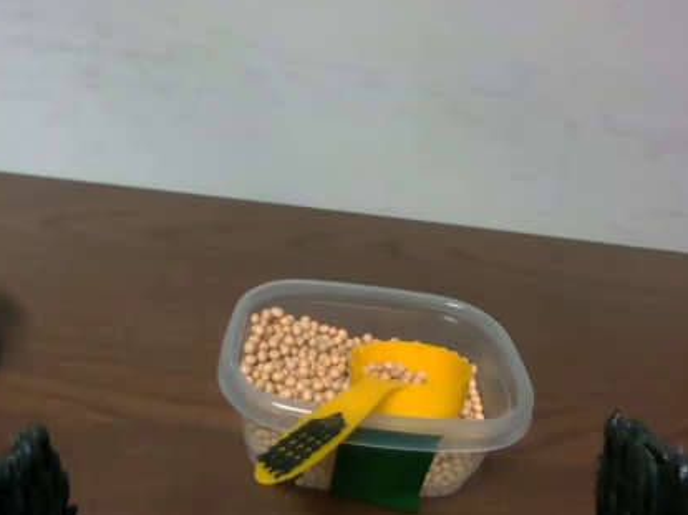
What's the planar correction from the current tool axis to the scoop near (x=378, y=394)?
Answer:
right by 2.6cm, then down by 7.5cm
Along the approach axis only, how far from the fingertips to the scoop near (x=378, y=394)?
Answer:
~13.3cm
